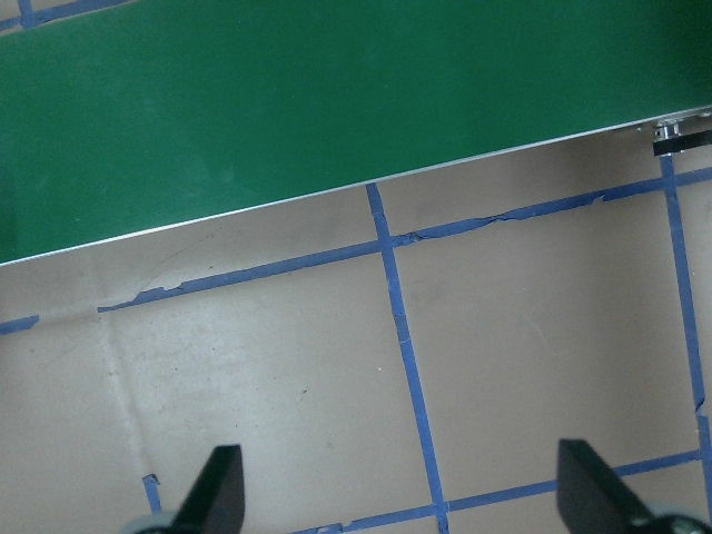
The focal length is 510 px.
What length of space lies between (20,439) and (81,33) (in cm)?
35.2

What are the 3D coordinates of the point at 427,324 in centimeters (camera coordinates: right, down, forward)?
(5.8, 5.0, 44.4)

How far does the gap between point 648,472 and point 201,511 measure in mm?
474

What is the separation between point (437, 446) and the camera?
0.46 metres

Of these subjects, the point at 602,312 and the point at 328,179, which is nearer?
the point at 328,179

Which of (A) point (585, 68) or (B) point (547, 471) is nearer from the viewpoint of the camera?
(A) point (585, 68)

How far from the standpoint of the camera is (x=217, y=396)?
45.3 centimetres

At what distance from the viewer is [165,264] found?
1.439 feet

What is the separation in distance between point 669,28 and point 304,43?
24.5cm

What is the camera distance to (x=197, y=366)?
449mm

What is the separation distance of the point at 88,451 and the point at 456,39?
457mm

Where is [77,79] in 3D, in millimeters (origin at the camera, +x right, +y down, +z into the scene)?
(-194, -128, 351)

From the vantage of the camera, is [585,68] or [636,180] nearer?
[585,68]

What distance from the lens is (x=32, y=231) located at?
0.36 meters

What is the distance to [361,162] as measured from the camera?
0.35 meters

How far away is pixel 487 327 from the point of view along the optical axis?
44.4 cm

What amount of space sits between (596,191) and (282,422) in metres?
0.34

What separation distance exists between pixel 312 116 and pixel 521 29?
151mm

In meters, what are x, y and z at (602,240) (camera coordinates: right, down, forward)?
(0.205, -0.022, 0.435)

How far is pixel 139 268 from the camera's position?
439 millimetres

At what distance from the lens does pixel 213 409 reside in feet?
1.49
